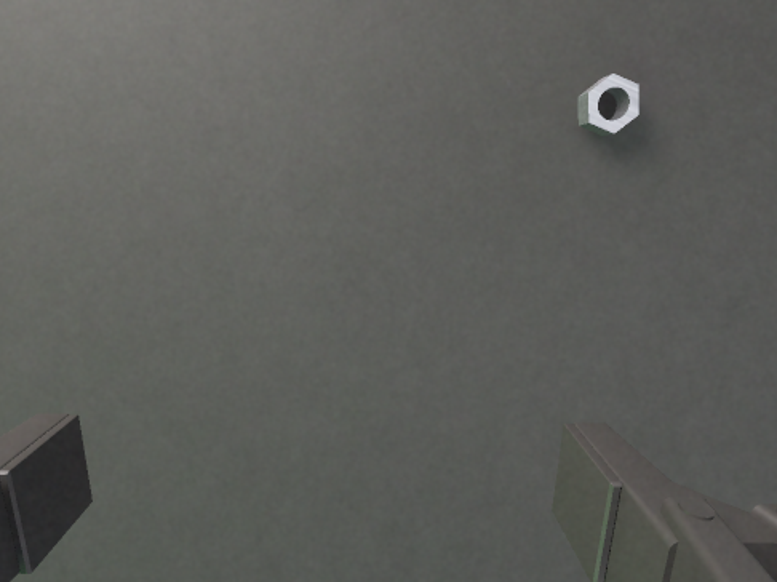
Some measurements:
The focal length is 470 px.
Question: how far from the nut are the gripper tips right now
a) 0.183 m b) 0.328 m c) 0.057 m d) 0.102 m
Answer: a) 0.183 m

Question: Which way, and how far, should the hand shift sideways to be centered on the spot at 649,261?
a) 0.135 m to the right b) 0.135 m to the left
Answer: a) 0.135 m to the right

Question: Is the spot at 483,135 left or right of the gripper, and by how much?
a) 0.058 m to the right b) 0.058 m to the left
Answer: a) 0.058 m to the right

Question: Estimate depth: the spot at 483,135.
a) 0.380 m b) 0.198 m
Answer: b) 0.198 m

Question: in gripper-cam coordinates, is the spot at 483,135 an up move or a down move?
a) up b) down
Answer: a) up

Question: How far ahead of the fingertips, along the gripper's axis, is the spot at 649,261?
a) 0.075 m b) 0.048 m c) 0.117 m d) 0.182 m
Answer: c) 0.117 m

